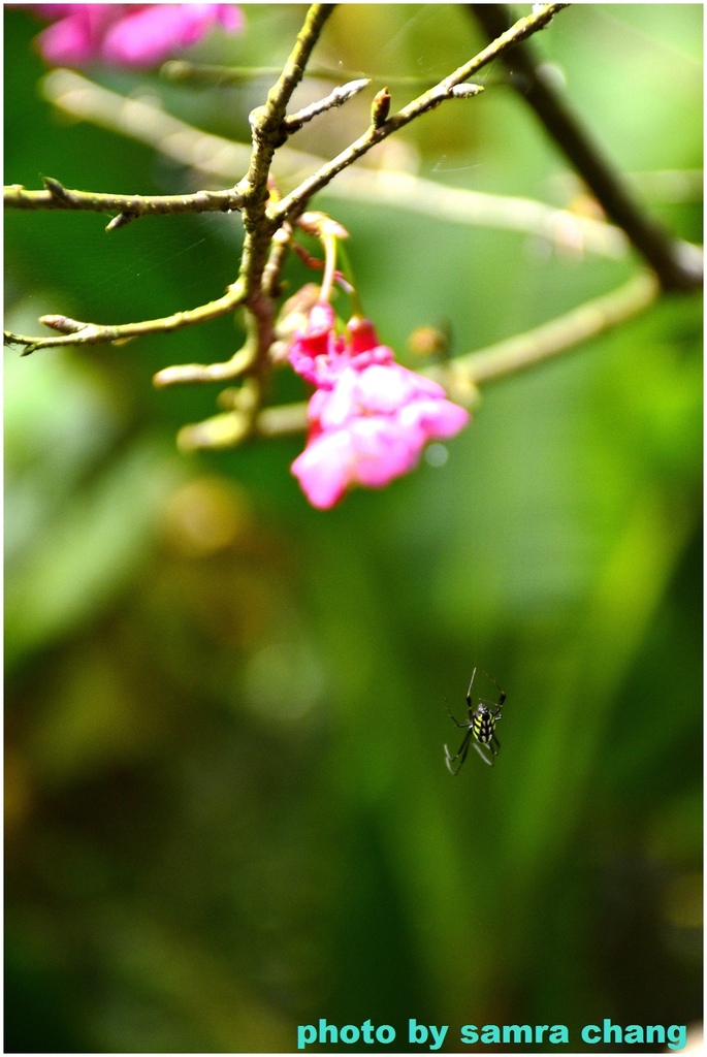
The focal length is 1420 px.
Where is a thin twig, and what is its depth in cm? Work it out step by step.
Position in the image: (303, 163)
Edges: (45, 95), (624, 248)
Size in pixels = √((624 − 45)² + (248 − 95)²) = 599 px
Real size ≈ 10.9 cm
Distance from the camera = focal length × real size ÷ size in pixels = 1420 × 10.9 ÷ 599 = 25.8 cm
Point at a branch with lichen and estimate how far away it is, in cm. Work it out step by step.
Position in the image: (482, 360)
Edges: (186, 445), (660, 293)
Size in pixels = √((660 − 186)² + (445 − 293)²) = 498 px
Real size ≈ 8.3 cm
Distance from the camera = focal length × real size ÷ size in pixels = 1420 × 8.3 ÷ 498 = 23.7 cm
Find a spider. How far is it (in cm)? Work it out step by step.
Position in the image: (478, 729)
Edges: (456, 774), (493, 678)
Size in pixels = √((493 − 456)² + (774 − 678)²) = 103 px
Real size ≈ 1.6 cm
Distance from the camera = focal length × real size ÷ size in pixels = 1420 × 1.6 ÷ 103 = 22.1 cm
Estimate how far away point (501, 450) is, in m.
0.296
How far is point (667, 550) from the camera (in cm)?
27.5
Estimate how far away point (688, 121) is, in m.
0.290
